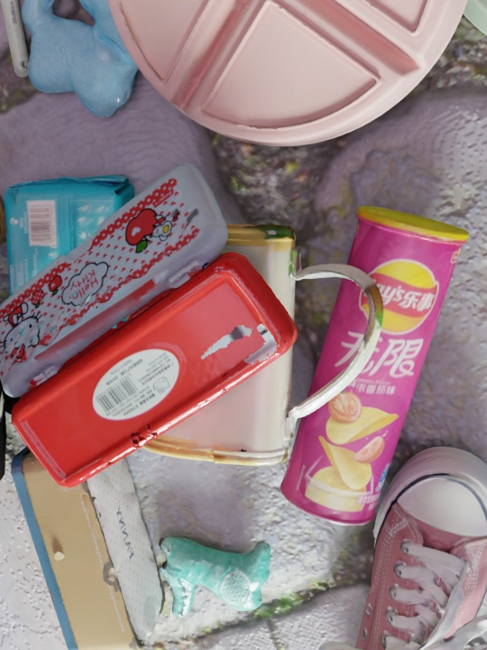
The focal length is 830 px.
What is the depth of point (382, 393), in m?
0.532
